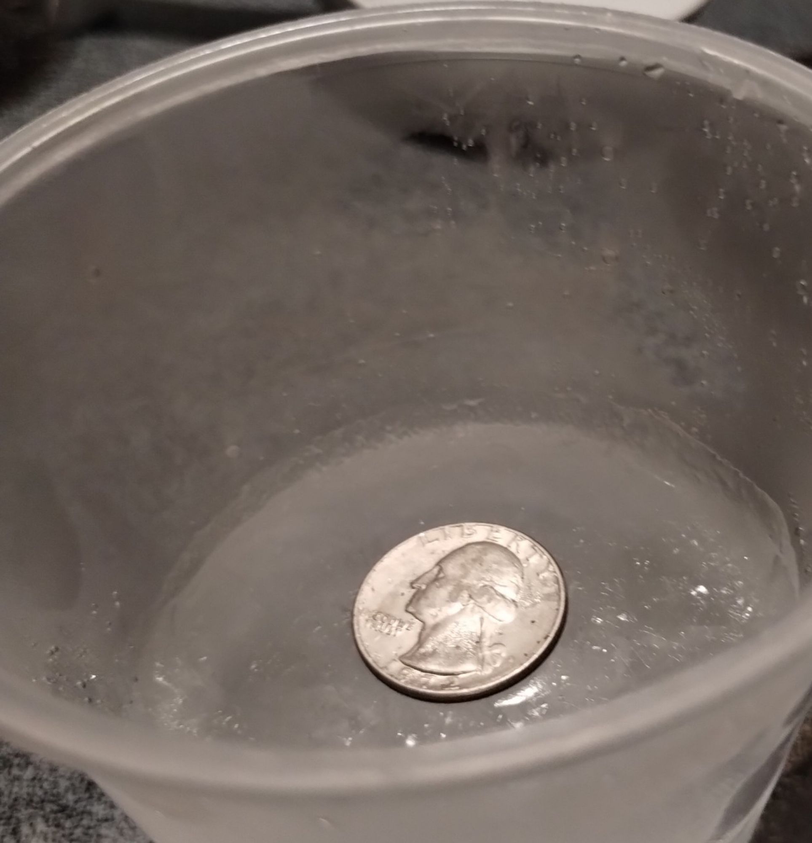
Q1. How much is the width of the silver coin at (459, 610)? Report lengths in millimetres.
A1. 24

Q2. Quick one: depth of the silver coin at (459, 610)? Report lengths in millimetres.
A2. 151

